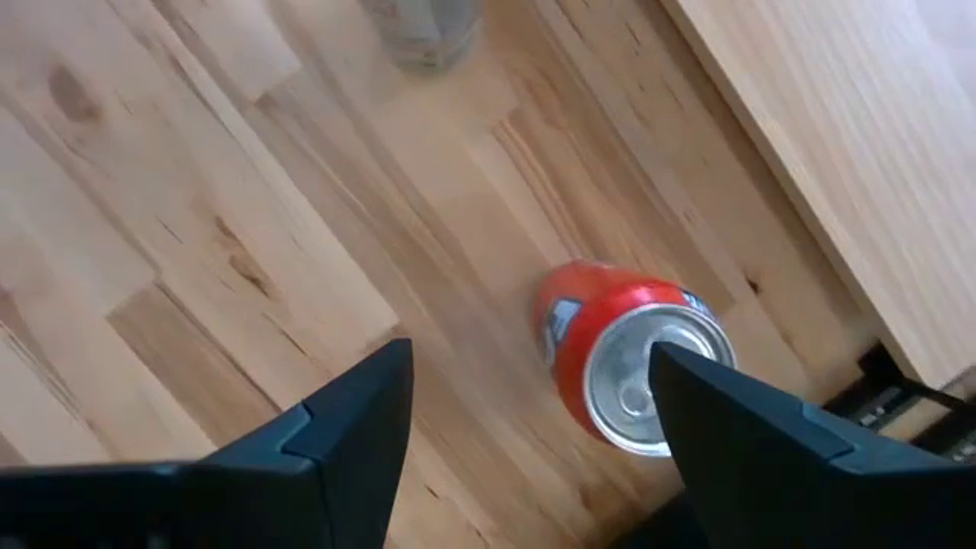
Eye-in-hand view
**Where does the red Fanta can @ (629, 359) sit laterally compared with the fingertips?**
Right: 3.5 cm

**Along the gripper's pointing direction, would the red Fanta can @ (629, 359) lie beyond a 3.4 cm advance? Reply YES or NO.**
YES

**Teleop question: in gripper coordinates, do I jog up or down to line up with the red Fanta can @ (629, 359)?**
Down

